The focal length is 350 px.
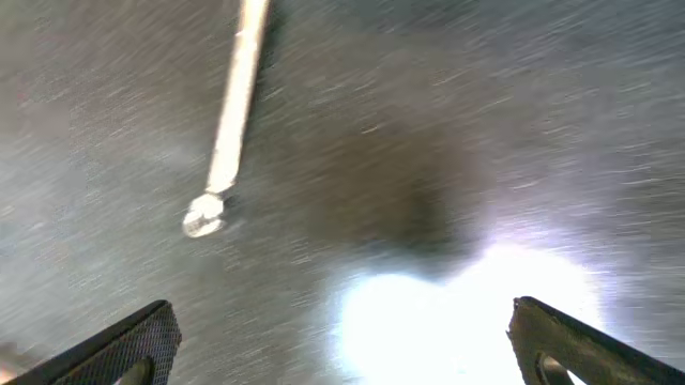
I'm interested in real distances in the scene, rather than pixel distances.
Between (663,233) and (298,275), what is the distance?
7.92 inches

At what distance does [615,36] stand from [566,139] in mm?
59

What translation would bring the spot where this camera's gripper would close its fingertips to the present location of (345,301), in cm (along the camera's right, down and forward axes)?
(0.6, 3.2, 12.1)

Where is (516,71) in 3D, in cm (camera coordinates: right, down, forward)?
(10.3, -6.9, 19.5)

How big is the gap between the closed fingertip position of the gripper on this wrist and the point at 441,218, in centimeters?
12.6

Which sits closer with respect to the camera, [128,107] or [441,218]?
[441,218]

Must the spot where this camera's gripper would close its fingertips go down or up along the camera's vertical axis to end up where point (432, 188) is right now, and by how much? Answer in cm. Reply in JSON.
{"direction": "up", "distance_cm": 3.9}

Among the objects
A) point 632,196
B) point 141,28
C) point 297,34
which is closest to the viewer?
point 632,196

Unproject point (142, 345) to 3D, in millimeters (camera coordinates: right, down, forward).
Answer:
(-47, 38, 85)

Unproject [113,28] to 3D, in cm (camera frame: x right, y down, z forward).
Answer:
(-17.1, -12.8, 26.5)

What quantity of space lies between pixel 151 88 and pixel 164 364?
0.725ft

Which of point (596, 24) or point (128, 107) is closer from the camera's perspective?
point (596, 24)

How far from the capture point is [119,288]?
259 millimetres

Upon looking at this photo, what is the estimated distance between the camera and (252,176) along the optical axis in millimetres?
234

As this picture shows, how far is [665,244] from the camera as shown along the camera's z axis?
17.6 cm

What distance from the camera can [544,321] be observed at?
7.9 cm

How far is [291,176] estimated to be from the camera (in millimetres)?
228

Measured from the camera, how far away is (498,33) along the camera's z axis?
19.8cm

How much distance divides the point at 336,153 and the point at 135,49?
0.177 metres

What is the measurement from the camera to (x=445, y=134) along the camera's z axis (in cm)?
20.4

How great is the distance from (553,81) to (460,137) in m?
0.057

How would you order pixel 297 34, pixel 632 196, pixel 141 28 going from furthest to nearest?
pixel 141 28 > pixel 297 34 > pixel 632 196

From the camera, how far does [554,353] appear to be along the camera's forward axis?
74mm

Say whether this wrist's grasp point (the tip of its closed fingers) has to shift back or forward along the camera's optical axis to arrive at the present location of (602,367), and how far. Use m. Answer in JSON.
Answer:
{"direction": "back", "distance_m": 0.034}

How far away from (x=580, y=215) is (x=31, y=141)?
39.9cm

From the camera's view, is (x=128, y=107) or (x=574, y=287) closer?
(x=574, y=287)

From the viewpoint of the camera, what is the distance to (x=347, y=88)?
0.720 feet
